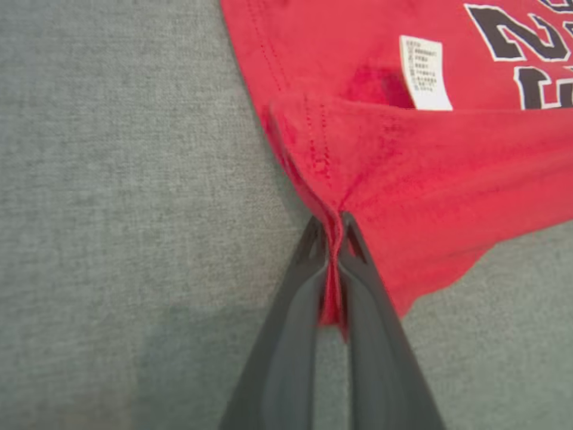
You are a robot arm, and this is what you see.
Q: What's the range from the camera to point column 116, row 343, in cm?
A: 8.8 cm
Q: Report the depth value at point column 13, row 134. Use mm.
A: 96 mm
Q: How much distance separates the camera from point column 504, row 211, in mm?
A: 122 mm
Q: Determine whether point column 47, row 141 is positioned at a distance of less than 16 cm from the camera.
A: yep
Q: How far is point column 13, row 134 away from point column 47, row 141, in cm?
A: 1.0 cm
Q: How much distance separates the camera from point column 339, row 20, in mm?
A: 130 mm
